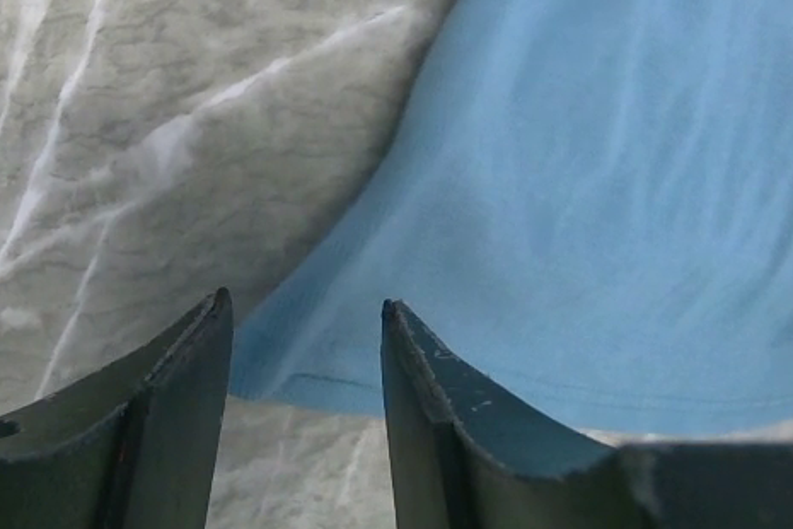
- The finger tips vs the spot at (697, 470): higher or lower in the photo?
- Higher.
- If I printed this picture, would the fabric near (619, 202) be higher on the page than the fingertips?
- Yes.
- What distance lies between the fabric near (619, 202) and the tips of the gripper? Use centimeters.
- ~13.6 cm.
